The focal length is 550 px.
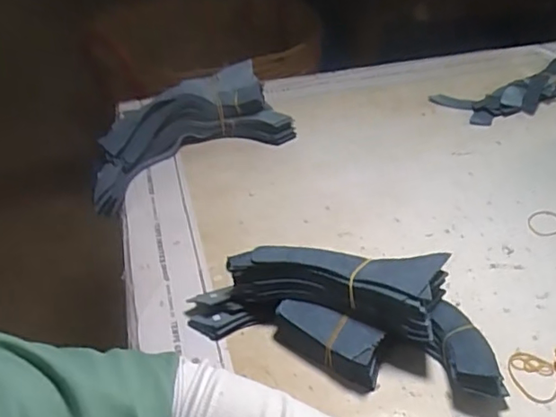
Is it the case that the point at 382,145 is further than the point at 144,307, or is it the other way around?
the point at 382,145

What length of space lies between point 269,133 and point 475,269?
31.2cm

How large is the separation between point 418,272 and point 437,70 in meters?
0.548

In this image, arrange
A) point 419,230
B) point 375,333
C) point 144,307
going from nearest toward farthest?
1. point 375,333
2. point 144,307
3. point 419,230

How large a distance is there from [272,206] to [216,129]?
0.150 metres

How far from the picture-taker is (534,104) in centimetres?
72.2

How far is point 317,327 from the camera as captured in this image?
0.425 meters

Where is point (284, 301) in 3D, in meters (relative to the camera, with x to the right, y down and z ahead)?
(0.006, 0.075, 0.443)

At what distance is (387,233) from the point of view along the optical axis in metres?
0.544

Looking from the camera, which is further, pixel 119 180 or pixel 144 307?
pixel 119 180

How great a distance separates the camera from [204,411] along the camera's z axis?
0.328 metres

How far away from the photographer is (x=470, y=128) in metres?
0.705

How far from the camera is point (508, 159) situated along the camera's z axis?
0.634 meters

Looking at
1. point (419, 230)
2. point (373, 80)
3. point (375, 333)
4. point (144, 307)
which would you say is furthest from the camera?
point (373, 80)

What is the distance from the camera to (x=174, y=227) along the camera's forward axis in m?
0.581

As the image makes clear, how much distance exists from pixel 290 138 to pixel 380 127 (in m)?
0.124

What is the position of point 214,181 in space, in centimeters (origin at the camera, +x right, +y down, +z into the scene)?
(-6.8, -2.9, 64.0)

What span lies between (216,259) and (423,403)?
0.237 metres

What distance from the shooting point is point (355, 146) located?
702 millimetres

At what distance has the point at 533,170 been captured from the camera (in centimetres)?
60.3

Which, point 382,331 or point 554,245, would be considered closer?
point 382,331

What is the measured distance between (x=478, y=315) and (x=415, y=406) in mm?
112

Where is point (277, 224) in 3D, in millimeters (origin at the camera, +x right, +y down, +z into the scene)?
(0, 16, 567)
